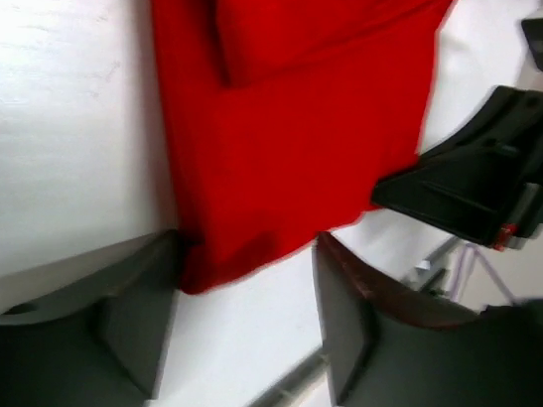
**Question:** between the surface at (416, 46) and the surface at (98, 215) which is further from camera
**Answer:** The surface at (416, 46).

**Question:** What's the length of the vector from the surface at (98, 215) to the surface at (205, 226)? Say it as you would aloud.
**Answer:** Four centimetres.

**Question:** Which is the more faraway one, the surface at (205, 226) or the surface at (433, 134)?
**Answer:** The surface at (433, 134).

**Question:** the depth at the surface at (317, 401)? Say it as you would aloud.
**Answer:** Thirty-four centimetres.

**Question:** What's the distance between the surface at (317, 401) and the surface at (80, 338)? Say it as you would aloud.
**Answer:** Thirty-two centimetres.

**Question:** Compare the depth of the surface at (537, 265) and the surface at (80, 338); which is closer to the camera?
**Answer:** The surface at (80, 338).

**Question:** What is the direct line distance between the surface at (433, 134) and the surface at (537, 265)? Say it as you would aloud.
**Answer:** Forty-eight centimetres.

